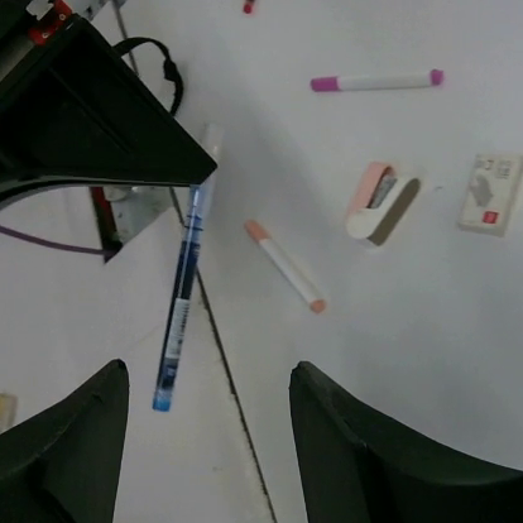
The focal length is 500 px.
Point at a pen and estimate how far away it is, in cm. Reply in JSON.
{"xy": [188, 281], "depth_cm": 23.5}
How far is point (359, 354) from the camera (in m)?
0.401
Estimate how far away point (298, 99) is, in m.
0.489
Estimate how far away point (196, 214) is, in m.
0.235
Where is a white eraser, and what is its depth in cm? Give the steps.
Position in the image: (497, 173)
Opposite edges: (480, 231), (503, 155)
Apparent size = √((503 − 480)² + (231 − 155)²) = 79 px
Physical size ≈ 5.6 cm
Distance = focal length × physical size / apparent size = 500 × 5.6 / 79 = 35.4 cm
